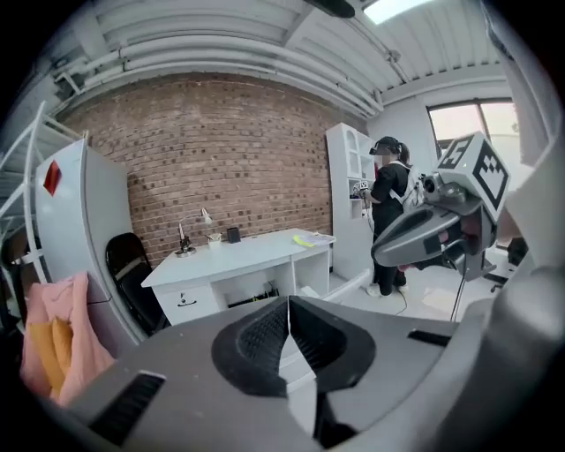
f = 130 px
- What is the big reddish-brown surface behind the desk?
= A brick wall
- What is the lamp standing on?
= The lamp is standing on the white desk.
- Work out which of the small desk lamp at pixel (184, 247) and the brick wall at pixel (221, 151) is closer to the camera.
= small desk lamp
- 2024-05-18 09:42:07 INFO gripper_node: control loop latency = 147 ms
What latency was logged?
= The logged control loop latency was 147 ms.
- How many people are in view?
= There is one person in view.
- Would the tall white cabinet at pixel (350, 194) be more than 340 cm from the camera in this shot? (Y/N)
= N
